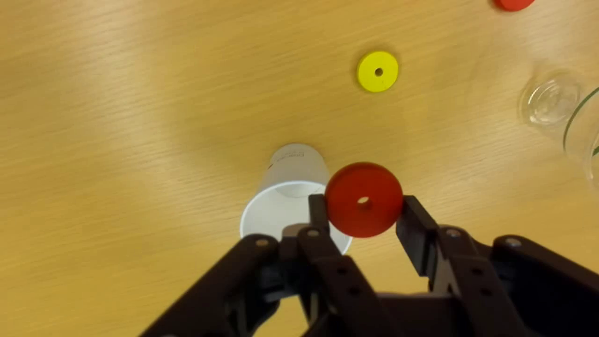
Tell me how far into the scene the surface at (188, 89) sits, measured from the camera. Approx. 32.3 centimetres.
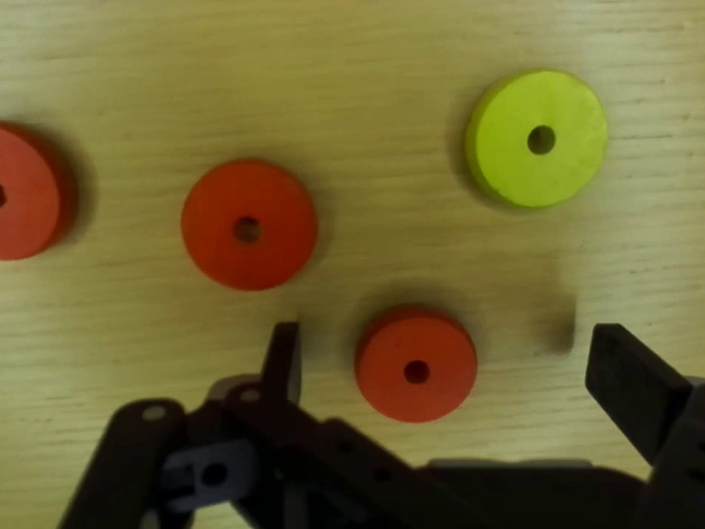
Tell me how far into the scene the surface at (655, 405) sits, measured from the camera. Approx. 12.8 centimetres.
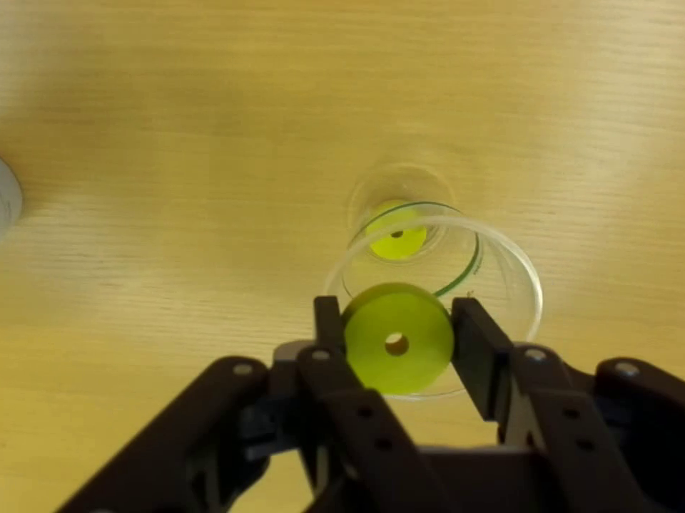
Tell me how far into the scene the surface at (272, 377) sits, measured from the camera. Approx. 12.3 centimetres.
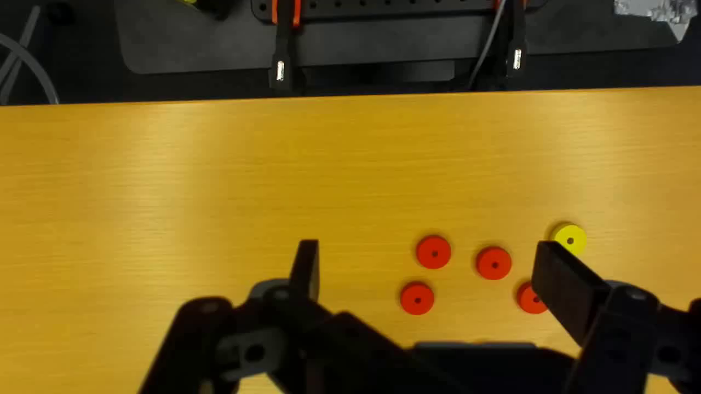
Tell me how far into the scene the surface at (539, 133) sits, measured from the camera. Approx. 41.4 centimetres.
